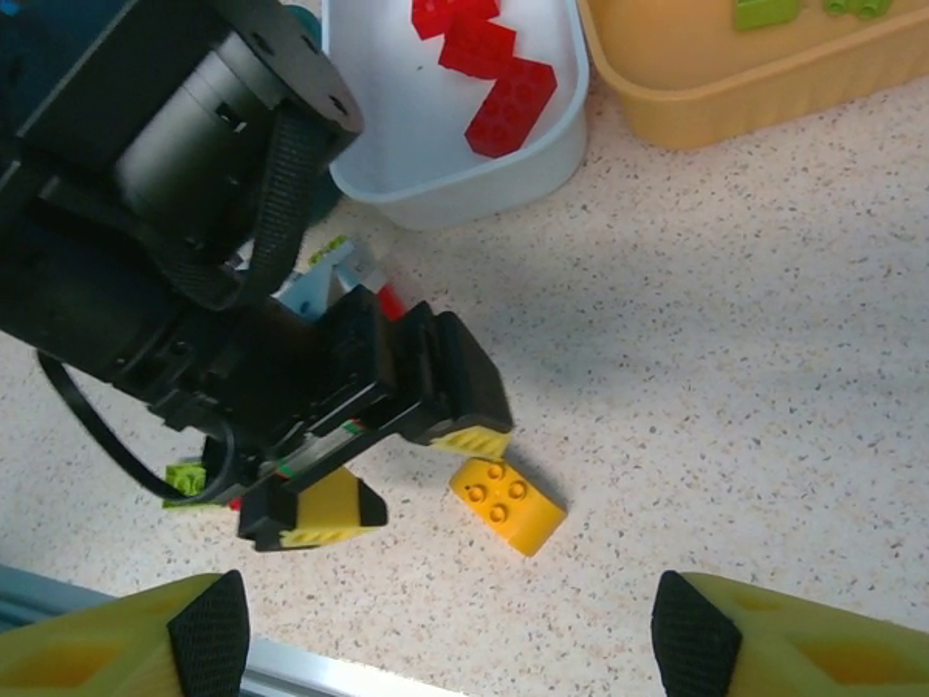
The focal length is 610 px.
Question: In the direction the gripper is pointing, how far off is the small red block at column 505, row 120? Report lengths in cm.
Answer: about 35.3 cm

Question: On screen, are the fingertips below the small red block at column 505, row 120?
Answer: yes

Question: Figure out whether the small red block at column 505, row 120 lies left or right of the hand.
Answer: right

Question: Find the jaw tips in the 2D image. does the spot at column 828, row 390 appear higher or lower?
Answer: higher

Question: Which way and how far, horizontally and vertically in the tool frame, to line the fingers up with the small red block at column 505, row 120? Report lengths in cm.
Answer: 3.9 cm right; 4.9 cm up

